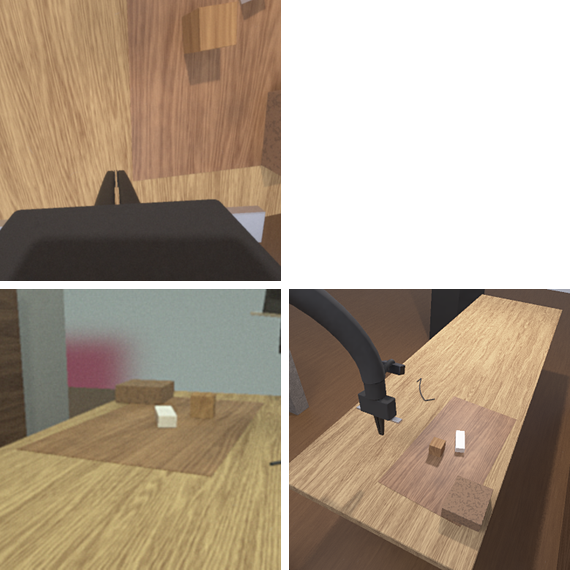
Prompt: Robot, how far forward along the gripper's pointing direction is the cube located at (210, 28) from your fingertips?
Response: 6.4 centimetres

Prompt: How much do I need to move up or down, in my own frame, to center the gripper on the cube located at (210, 28)?
Response: up by 11.9 centimetres

Prompt: What side-to-side motion aligns the claw with the cube located at (210, 28)?
Response: right by 9.1 centimetres

